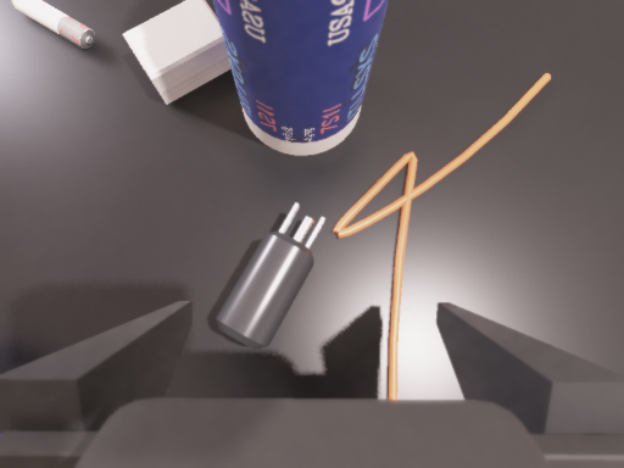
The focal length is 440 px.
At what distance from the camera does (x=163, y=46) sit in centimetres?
20.3

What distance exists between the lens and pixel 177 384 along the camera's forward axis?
196 mm

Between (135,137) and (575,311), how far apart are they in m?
0.23

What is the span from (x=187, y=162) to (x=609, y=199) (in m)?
0.21

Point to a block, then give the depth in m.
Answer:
(180, 49), 0.203 m

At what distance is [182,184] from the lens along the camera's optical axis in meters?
0.22

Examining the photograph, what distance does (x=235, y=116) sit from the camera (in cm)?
22.4

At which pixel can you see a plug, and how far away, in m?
(268,284), 0.173 m

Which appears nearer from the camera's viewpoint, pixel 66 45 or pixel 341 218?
pixel 341 218

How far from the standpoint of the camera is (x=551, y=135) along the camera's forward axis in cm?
22.5

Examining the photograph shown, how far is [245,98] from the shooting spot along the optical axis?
0.617 ft

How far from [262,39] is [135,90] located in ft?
0.38

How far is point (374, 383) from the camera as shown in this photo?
19.8cm

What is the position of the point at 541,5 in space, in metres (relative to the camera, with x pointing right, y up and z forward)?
(0.125, 0.125, 0.242)

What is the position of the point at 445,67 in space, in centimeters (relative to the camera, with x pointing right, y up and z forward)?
(7.0, 8.7, 23.3)

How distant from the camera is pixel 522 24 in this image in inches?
9.41

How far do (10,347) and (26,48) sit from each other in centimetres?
15.1

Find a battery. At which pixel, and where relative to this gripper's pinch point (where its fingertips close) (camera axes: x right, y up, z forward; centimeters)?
(56, 21), offset (-12.9, 13.4, 6.9)

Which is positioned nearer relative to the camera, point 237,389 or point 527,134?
point 237,389
